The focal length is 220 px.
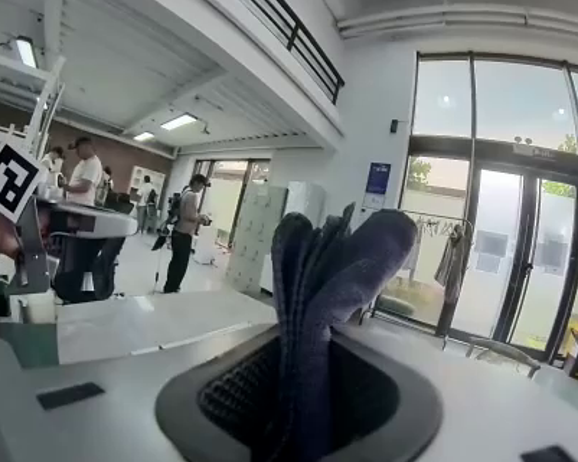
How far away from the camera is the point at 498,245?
201.3 cm

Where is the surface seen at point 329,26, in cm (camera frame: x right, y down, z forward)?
(63.3, -351.5, 284.1)

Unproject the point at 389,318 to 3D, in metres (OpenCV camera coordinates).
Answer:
(1.342, 1.202, 2.667)

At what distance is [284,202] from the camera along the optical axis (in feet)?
10.606

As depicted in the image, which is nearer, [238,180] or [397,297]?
[397,297]

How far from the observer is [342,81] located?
3169 millimetres

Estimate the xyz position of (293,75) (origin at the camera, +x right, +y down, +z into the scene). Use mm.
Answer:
(24, -1682, 2050)

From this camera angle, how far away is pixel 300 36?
2.354 meters

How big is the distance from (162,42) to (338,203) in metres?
3.025

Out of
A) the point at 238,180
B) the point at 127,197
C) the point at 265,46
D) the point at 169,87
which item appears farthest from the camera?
the point at 238,180

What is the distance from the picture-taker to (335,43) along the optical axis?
119.77 inches

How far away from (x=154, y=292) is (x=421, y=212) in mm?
3736

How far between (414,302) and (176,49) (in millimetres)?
4230

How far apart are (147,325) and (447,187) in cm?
322.8

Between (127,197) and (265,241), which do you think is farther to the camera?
(127,197)

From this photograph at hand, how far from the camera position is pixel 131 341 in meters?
0.399

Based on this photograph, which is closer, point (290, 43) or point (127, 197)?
point (290, 43)

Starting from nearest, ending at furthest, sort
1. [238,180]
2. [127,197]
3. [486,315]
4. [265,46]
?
[265,46], [486,315], [127,197], [238,180]

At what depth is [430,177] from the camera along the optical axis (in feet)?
8.438

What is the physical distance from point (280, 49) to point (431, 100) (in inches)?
92.84

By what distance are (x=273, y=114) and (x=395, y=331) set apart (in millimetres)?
3451

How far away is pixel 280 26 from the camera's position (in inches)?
79.96

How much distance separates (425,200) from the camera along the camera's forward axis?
2.590 m
